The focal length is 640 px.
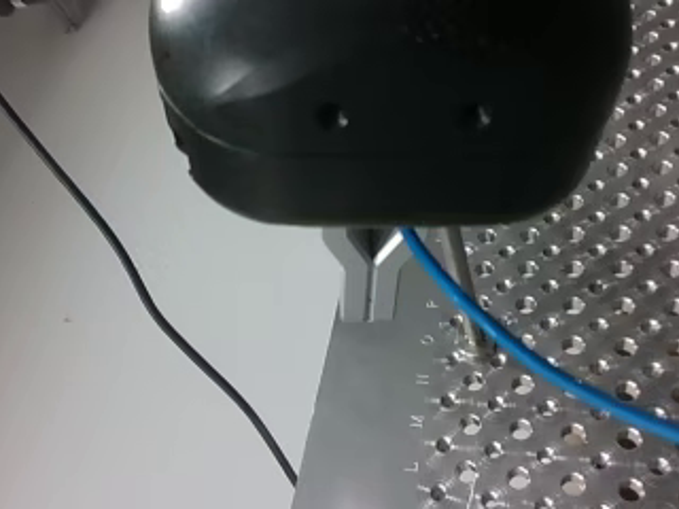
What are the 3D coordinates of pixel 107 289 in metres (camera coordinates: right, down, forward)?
(-0.495, 0.075, 1.362)

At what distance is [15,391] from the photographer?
4.176ft

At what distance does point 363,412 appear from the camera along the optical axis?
0.291 m

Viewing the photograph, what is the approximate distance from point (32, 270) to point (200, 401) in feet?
2.038

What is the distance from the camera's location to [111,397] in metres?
1.190

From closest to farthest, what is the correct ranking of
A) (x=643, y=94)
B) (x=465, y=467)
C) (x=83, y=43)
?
(x=465, y=467) → (x=643, y=94) → (x=83, y=43)

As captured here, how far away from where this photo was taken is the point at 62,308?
4.494ft

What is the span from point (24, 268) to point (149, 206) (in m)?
0.325

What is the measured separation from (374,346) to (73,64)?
1.998 m

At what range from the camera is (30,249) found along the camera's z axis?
1518 millimetres

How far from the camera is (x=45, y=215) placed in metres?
1.580

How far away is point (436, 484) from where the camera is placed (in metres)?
0.263

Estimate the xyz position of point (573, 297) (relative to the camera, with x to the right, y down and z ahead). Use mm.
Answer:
(106, 20, 295)

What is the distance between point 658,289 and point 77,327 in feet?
4.098

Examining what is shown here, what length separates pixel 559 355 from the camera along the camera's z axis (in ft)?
0.921

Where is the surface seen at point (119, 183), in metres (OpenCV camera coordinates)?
(-0.538, -0.174, 1.573)

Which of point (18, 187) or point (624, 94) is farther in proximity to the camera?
point (18, 187)

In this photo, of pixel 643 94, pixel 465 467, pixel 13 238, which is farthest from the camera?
pixel 13 238

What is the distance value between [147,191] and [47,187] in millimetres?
321

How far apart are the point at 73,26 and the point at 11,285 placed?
1094 millimetres

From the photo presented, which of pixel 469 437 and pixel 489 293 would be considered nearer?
pixel 469 437

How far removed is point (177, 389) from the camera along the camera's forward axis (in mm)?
1154

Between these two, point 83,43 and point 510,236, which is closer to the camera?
point 510,236
